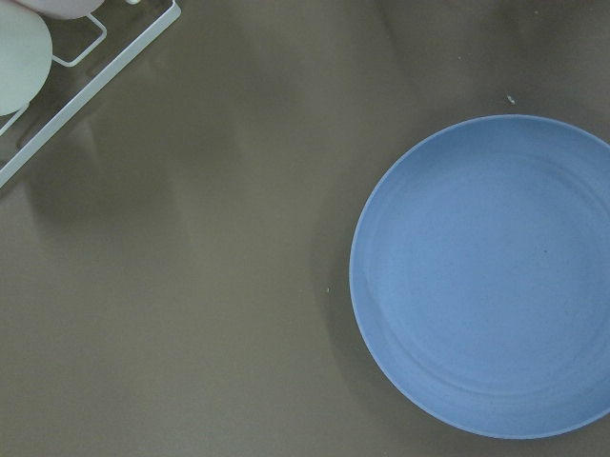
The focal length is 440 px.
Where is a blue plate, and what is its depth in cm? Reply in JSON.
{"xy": [486, 276], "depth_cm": 33.5}
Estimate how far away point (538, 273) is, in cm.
33.1
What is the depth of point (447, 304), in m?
0.337
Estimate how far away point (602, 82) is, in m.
0.337
